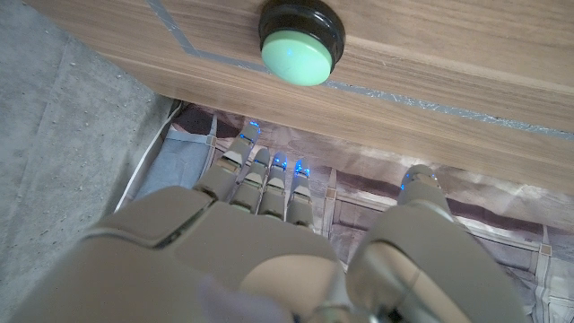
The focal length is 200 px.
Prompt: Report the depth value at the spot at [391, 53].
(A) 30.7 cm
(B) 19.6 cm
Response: B

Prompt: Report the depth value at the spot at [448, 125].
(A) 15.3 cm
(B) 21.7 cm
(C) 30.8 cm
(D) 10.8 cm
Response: C

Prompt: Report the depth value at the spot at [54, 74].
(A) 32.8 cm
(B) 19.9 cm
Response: A

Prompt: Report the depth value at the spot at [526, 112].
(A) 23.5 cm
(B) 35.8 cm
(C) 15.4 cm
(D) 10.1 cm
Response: A

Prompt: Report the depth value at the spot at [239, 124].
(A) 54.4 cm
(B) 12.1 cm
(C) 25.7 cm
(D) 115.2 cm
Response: A

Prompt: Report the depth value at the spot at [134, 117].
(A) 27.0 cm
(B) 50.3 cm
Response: B

